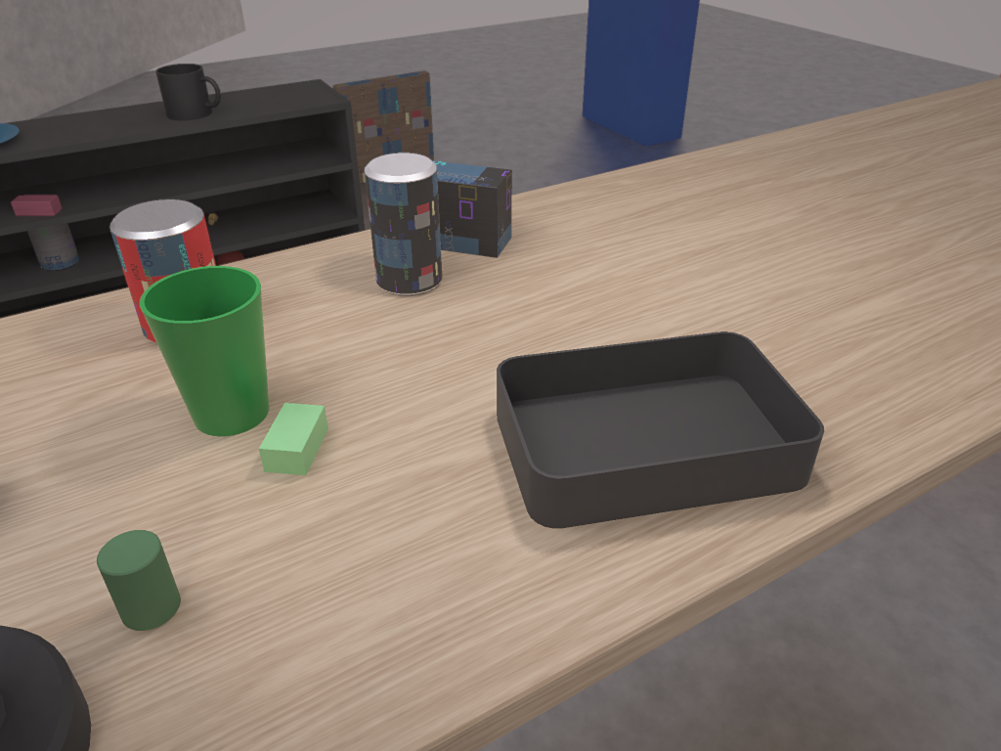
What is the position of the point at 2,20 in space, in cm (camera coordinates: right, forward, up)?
(-221.7, 351.3, 158.1)

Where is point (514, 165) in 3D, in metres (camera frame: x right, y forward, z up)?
(0.058, 3.226, 0.857)

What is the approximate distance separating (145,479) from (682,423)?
1.296 feet

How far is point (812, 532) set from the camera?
0.517 meters

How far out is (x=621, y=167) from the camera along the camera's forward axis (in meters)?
3.206

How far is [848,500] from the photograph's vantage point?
54.0 centimetres

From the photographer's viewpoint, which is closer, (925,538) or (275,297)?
(275,297)

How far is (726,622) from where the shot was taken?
1406mm

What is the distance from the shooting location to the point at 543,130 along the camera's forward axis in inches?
141.04

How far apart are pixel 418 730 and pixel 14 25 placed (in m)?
4.222

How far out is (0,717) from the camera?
1.215ft

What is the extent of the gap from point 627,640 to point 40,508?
398 mm

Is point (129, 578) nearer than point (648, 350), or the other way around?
point (129, 578)

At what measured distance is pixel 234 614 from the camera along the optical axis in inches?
18.28

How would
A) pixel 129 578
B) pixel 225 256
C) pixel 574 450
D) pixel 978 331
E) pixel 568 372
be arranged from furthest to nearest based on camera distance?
pixel 225 256 > pixel 978 331 > pixel 568 372 > pixel 574 450 > pixel 129 578

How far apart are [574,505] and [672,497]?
0.068 meters

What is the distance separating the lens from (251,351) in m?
0.567
